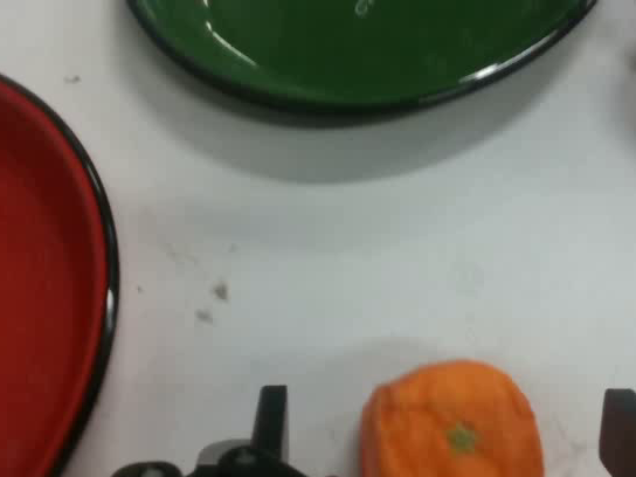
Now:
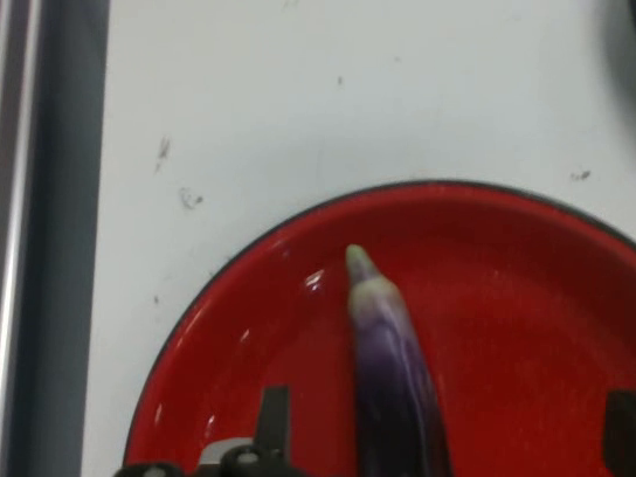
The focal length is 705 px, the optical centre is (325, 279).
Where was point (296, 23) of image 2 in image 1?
out of view
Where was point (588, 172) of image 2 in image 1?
[78, 77]
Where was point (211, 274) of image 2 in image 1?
out of view
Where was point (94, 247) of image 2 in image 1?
out of view
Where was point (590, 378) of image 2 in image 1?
[27, 246]
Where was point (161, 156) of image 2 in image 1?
out of view
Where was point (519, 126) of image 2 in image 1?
[34, 35]
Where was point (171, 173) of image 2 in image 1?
out of view
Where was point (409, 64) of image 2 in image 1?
out of view
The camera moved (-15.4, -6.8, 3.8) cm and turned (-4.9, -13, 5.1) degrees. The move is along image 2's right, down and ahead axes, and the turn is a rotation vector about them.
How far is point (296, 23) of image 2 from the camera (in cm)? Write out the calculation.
In image 1: out of view, so can't triangulate
Estimated depth: about 36.9 cm
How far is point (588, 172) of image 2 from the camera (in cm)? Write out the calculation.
In image 1: (78, 77)
Lens distortion: small
With the camera's turn undone = (78, 77) rotated by (4.9, 13, -5.1) degrees = (224, 38)
Parallax in x = 224 - 588 = -364 px
Pixels from centre = 224 - 325 = -101 px
Depth = (focal length * move right - pixels from centre * move ahead) / parallax = (705 * (-15.4) - (-101) * 3.8) / (-364) = (-10857 - (-383.8)) / (-364) = -10473.2 / (-364) = 28.8 cm
